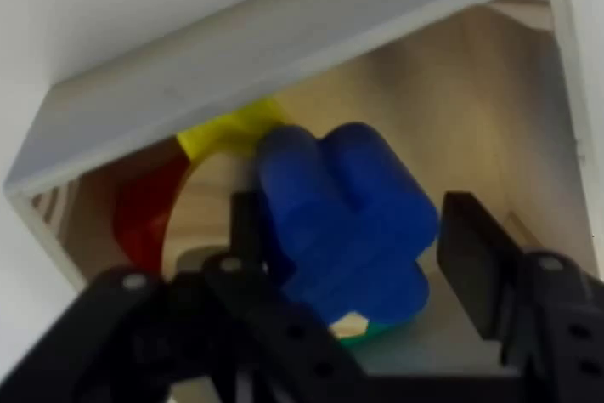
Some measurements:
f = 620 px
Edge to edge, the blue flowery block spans 3.8 cm.
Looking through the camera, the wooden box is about 14.7 cm away.
